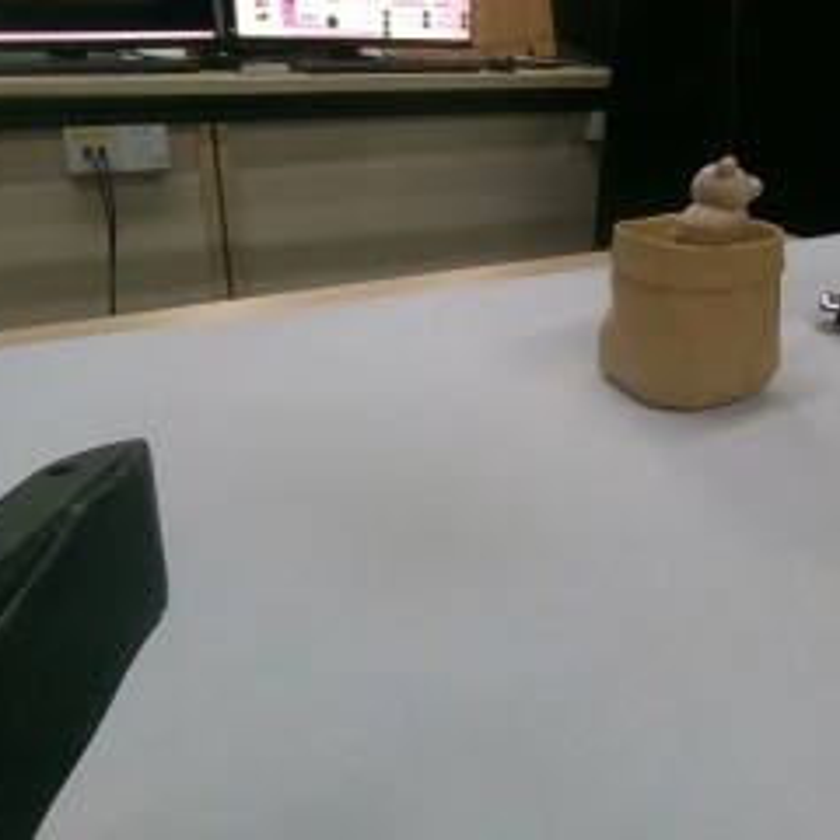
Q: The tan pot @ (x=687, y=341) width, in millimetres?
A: 76 millimetres.
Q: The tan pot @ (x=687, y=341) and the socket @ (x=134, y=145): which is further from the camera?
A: The socket.
